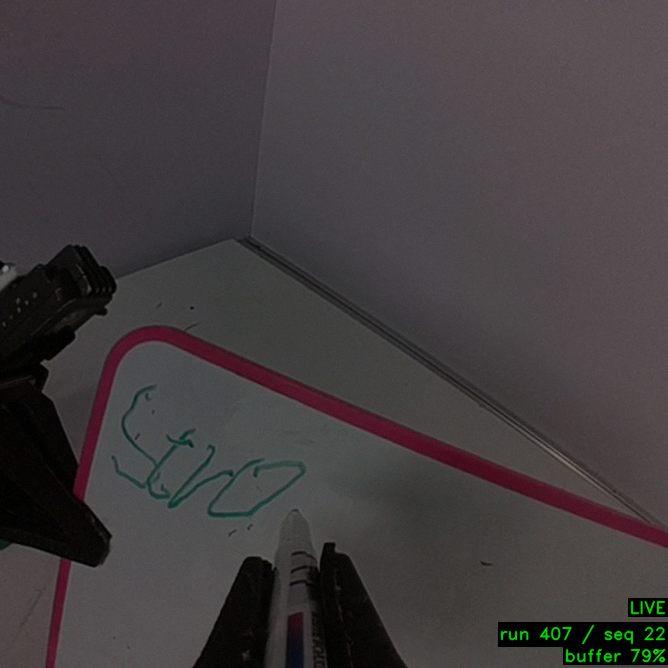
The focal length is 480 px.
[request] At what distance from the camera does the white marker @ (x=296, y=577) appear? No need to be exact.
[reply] I'd say 8 centimetres.
